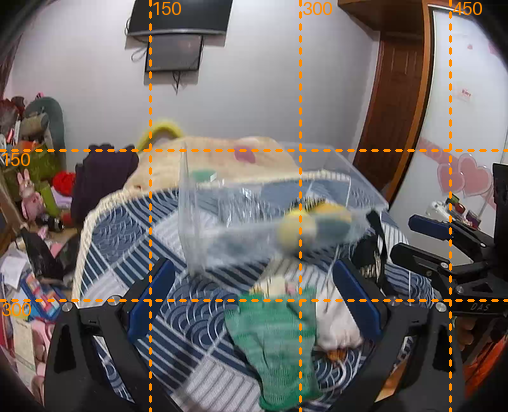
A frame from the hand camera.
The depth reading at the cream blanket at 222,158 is 739 mm.
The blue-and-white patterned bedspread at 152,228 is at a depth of 229 mm.
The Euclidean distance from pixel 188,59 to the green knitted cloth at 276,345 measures 1526 mm.
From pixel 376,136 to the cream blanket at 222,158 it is 1948 mm.
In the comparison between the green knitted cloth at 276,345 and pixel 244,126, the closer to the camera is the green knitted cloth at 276,345.
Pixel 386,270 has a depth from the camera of 230 mm.
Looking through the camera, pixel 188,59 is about 1030 mm away.
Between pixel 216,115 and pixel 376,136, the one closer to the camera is pixel 216,115.
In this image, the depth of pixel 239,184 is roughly 317 mm.
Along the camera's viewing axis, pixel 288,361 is 108 mm out.
